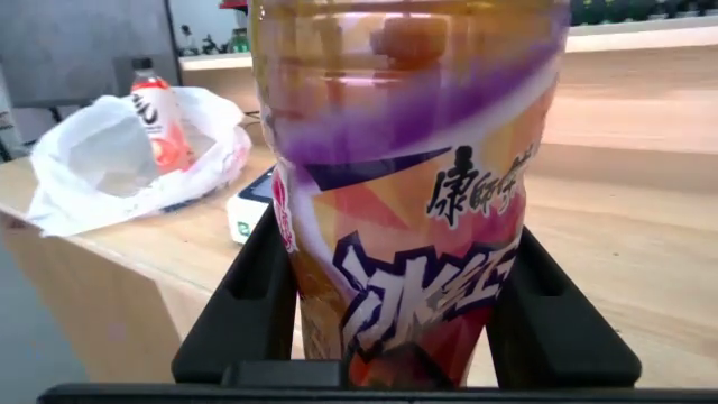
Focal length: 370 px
Range to the surface at (x=679, y=296), in metres?
0.303

I want to know how far the surface at (x=190, y=198) is from the camera. In metres, please.
0.562

How far apart, point to point, are the surface at (x=679, y=296) and the surface at (x=240, y=339), in metres?
0.375

